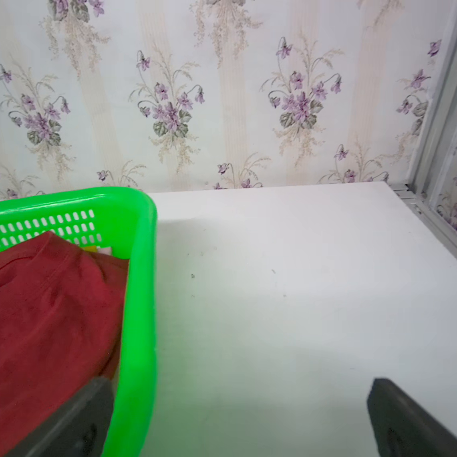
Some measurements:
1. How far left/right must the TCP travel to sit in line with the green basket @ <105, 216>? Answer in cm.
left: 15.0
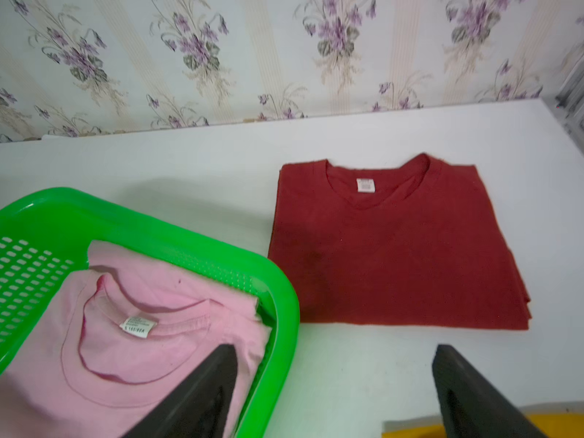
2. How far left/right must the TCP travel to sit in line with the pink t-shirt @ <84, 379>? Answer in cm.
left: 25.0
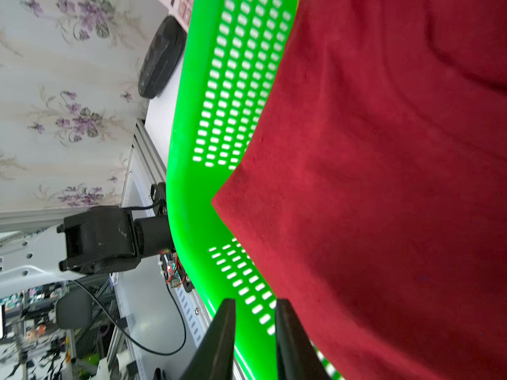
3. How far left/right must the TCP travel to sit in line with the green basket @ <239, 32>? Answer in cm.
left: 0.9
